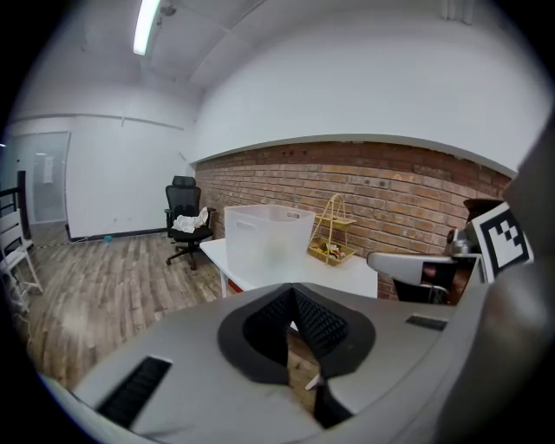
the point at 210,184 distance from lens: 1.78 meters.
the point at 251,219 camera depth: 0.36 meters.
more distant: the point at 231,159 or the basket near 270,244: The point at 231,159.
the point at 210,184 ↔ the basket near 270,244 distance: 1.89 meters.
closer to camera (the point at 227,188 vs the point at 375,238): The point at 375,238.
